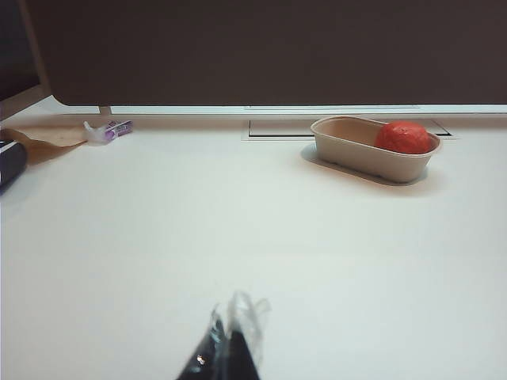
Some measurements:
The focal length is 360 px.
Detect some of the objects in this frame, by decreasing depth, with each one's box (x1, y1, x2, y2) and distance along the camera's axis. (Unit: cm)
brown paper: [0, 127, 86, 165]; 56.7 cm
beige oval container: [311, 116, 440, 182]; 51.3 cm
red ball: [375, 120, 431, 154]; 48.2 cm

